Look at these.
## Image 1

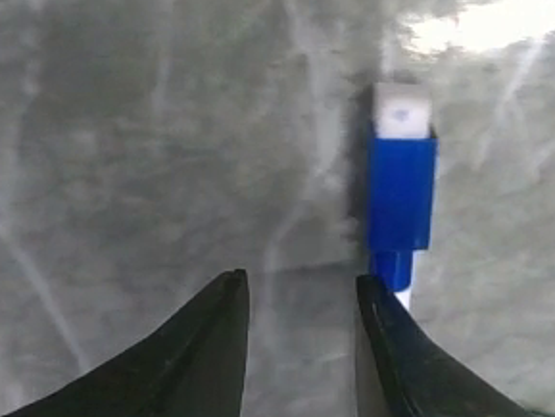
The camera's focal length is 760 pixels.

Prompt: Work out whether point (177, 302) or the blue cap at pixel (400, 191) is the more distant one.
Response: point (177, 302)

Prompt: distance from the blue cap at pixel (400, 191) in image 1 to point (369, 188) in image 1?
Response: 0.6 centimetres

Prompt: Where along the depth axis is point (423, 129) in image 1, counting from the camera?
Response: 14.2 centimetres

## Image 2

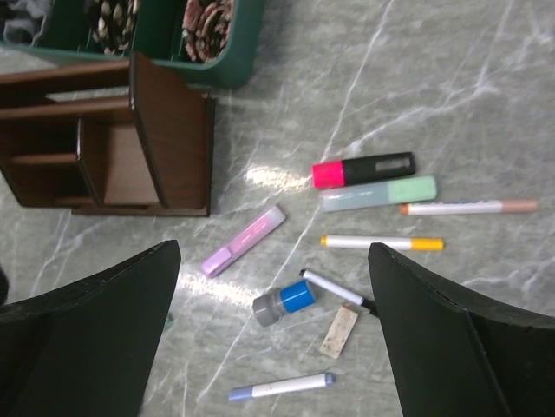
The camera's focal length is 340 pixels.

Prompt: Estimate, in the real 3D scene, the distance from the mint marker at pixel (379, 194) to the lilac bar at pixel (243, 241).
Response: 15.6 centimetres

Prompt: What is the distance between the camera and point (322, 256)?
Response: 37.8 centimetres

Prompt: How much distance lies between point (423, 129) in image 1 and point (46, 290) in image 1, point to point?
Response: 8.6 centimetres

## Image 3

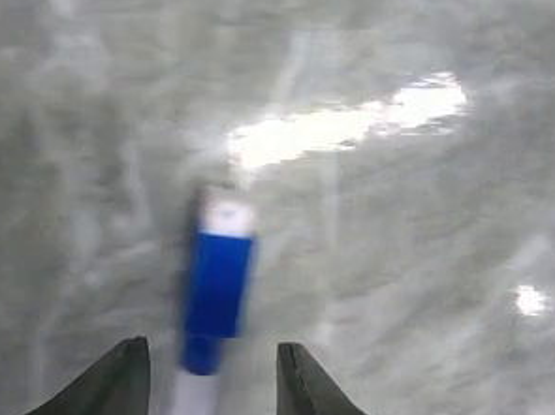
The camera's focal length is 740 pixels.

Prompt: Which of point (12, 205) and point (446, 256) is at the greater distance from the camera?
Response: point (446, 256)

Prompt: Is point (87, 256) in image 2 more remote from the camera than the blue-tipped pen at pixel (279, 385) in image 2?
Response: yes

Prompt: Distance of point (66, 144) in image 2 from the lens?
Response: 39.6 centimetres

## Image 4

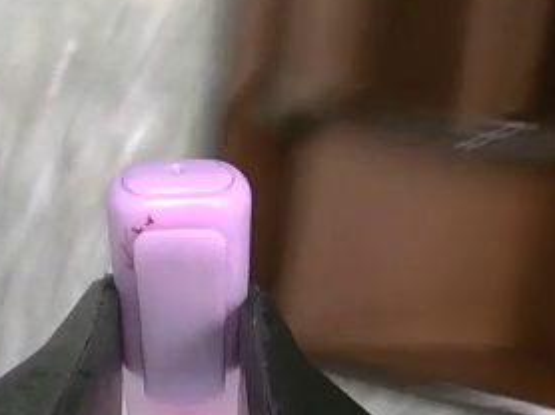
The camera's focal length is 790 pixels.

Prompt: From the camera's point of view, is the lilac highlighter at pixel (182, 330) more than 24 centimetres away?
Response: no

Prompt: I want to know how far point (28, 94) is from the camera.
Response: 29.8 centimetres

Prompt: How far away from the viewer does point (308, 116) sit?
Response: 23.9 centimetres

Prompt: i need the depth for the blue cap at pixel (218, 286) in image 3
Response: 15.5 centimetres

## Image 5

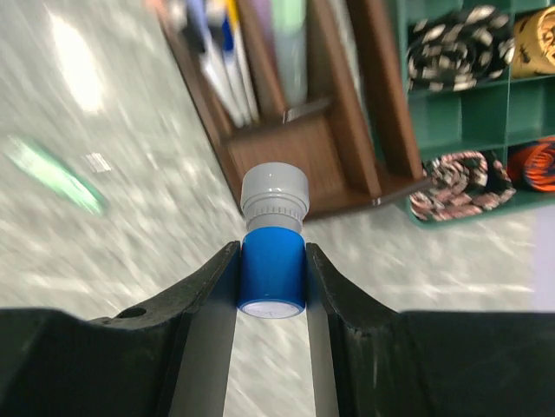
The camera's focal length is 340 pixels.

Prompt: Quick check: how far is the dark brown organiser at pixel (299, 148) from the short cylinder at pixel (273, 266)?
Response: 15.9 centimetres

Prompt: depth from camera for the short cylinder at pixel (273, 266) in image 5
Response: 13.0 centimetres

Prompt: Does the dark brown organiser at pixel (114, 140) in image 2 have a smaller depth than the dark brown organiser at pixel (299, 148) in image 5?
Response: no

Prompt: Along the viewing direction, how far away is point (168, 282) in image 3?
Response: 16.3 centimetres

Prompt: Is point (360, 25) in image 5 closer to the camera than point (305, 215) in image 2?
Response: yes

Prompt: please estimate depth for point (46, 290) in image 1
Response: 16.5 centimetres

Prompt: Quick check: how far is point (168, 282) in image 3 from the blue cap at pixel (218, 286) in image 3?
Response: 1.5 centimetres

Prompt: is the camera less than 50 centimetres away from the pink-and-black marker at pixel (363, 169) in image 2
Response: yes

